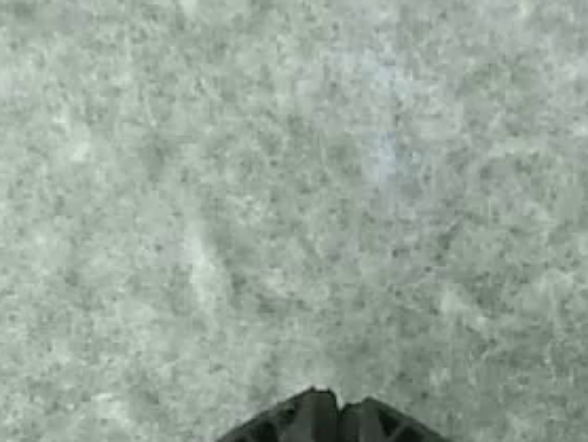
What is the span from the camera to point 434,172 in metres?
0.134

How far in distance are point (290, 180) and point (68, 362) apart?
0.135 ft

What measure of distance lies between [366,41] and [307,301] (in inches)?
1.50

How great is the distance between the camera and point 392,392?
0.430 feet

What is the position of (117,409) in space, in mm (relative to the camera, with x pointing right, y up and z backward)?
(-25, -27, -138)

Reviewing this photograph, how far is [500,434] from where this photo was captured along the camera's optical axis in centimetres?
12.7

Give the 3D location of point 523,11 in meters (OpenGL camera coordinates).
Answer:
(0.032, 0.030, -0.134)

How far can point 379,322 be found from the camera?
0.436ft

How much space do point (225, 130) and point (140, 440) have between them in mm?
46

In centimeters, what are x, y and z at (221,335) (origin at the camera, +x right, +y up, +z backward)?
(-1.0, -1.6, -13.7)

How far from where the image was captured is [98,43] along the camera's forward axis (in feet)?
0.480

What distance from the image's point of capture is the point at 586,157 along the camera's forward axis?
0.426 ft

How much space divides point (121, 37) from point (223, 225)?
3.2 cm

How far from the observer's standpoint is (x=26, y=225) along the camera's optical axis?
0.145 m

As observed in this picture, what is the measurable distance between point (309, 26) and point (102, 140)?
1.36 inches

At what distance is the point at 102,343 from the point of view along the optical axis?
0.140m

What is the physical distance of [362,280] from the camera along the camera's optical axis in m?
0.134
